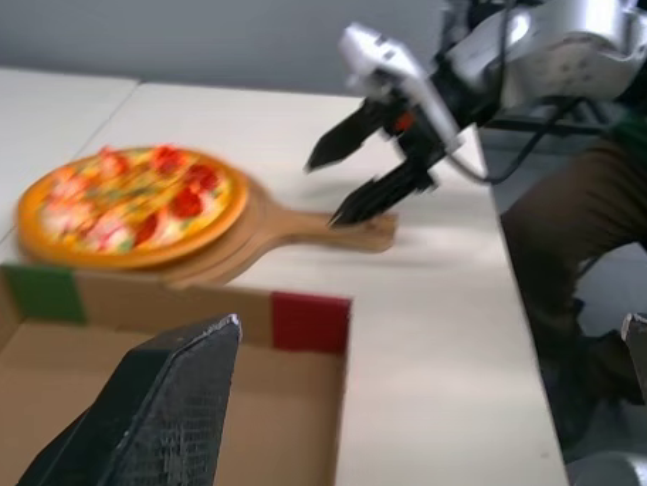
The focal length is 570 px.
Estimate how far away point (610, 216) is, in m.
0.949
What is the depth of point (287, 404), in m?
0.320
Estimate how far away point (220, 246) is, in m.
0.413
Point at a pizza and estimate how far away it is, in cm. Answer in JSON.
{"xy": [136, 199], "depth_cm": 42.1}
